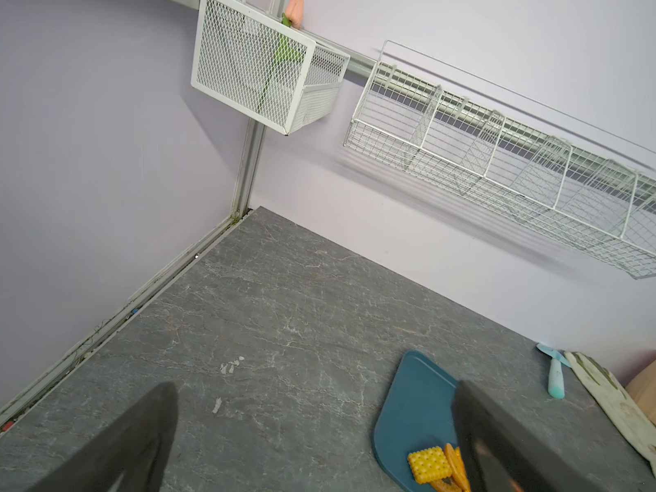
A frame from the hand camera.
camera depth of pixel (308, 241) - 69.3 centimetres
pixel (140, 431) camera depth - 7.3 centimetres
depth reading for pixel (1, 425) - 25.3 centimetres
pixel (0, 349) z distance from camera - 24.5 centimetres
pixel (126, 316) distance from viewpoint - 38.7 centimetres
pixel (35, 22) z distance from camera - 18.8 centimetres
measured depth of pixel (455, 470) - 36.8 centimetres
